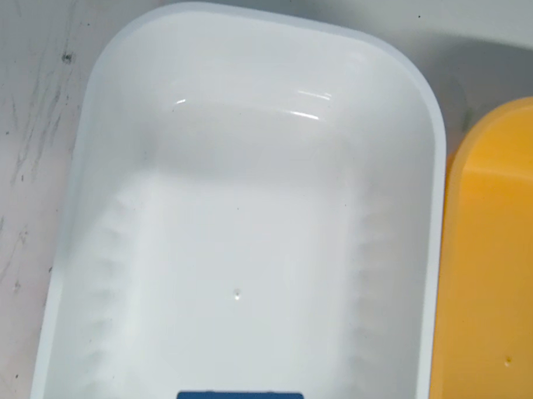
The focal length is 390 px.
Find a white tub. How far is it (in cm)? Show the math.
Pixel: (80, 189)
Edge pixels: (52, 272), (435, 302)
Size in the image = √((435 − 52)² + (302 − 272)²) = 384 px
Real size ≈ 16.2 cm
Depth = focal length × real size ÷ size in the image = 390 × 16.2 ÷ 384 = 16.5 cm
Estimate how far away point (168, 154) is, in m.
0.232
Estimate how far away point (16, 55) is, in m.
0.237
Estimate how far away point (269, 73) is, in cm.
21.6
